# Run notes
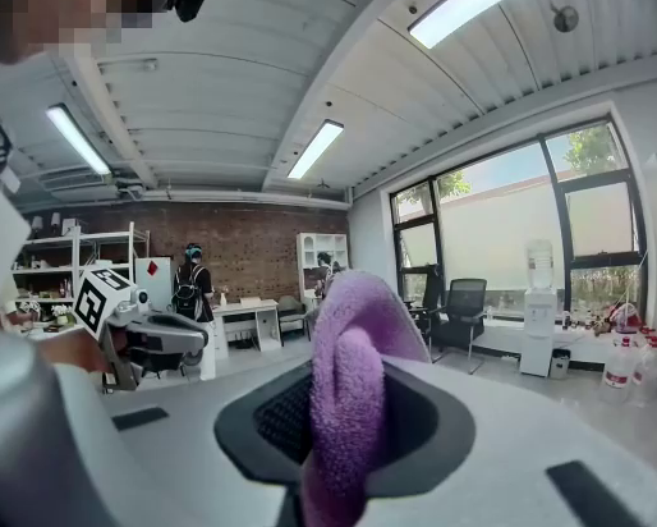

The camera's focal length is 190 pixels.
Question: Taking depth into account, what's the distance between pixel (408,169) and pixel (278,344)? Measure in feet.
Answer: My estimate is 11.9 feet.

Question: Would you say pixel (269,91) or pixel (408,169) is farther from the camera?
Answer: Pixel (408,169), I'd say.

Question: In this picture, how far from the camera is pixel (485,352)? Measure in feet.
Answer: I'd say 6.1 feet.

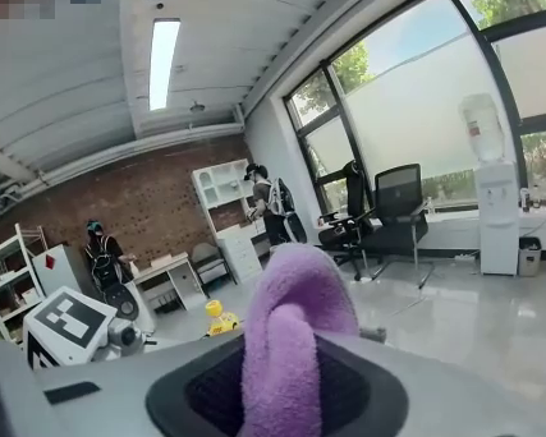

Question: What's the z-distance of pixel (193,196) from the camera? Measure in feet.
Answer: 10.9 feet or so.

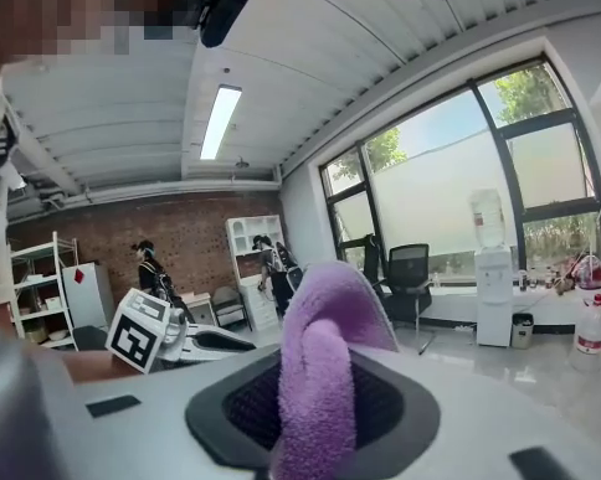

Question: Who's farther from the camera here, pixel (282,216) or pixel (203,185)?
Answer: Pixel (282,216) lies farther out.

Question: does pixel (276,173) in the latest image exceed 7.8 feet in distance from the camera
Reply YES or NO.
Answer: YES

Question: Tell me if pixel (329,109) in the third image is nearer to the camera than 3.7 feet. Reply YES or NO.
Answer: NO

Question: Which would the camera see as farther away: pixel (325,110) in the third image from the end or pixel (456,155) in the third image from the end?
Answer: Pixel (456,155) in the third image from the end is further away.

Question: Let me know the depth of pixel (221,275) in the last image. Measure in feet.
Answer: Approximately 11.0 feet.

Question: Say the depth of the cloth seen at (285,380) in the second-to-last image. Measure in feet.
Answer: Its depth is about 0.2 feet.

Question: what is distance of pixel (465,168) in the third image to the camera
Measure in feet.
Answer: It's 5.2 feet away.

